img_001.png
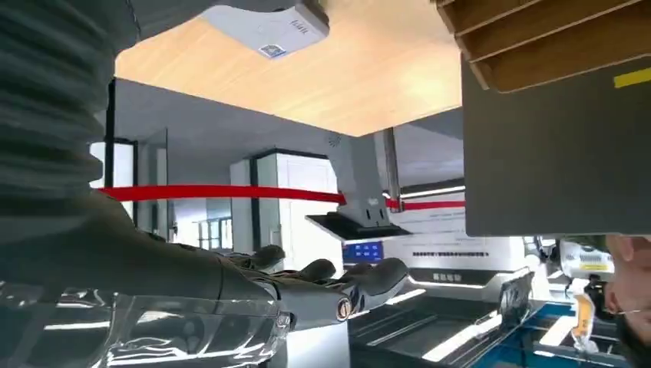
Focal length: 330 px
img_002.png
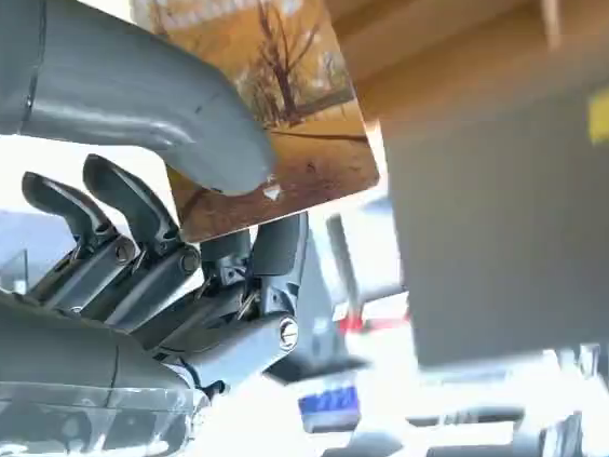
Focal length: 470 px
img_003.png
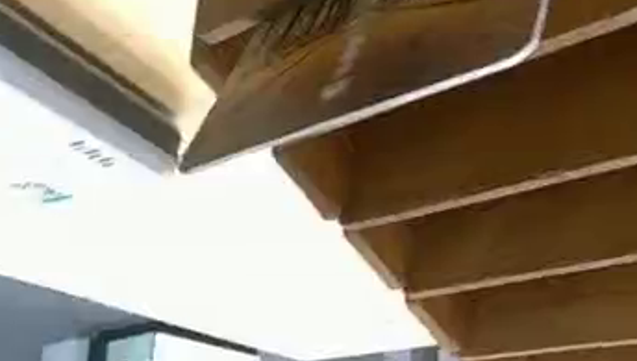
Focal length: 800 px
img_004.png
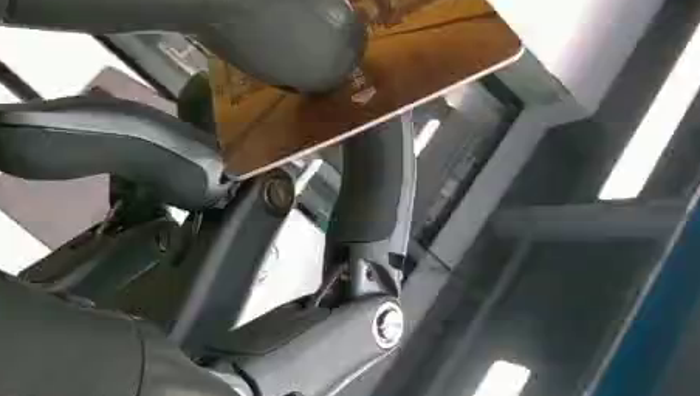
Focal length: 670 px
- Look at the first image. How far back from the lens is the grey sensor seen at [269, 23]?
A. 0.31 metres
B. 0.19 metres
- A
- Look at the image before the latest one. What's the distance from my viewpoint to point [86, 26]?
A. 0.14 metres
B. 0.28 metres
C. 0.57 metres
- B
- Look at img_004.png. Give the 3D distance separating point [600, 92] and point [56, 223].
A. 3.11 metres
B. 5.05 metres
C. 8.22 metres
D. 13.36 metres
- A
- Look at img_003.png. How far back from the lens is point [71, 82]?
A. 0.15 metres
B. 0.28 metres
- B
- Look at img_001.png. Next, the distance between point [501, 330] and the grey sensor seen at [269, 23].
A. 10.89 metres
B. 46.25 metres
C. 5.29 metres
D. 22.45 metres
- C
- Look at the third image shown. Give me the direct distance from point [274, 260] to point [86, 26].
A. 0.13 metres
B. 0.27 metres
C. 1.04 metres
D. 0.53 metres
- B
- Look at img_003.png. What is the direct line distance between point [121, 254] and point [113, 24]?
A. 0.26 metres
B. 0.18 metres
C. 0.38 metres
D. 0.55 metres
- A
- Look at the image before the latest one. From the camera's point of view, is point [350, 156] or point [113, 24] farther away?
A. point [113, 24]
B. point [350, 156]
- A
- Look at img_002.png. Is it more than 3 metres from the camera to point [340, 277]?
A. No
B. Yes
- A
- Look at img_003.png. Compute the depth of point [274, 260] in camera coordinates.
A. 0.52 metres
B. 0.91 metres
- A
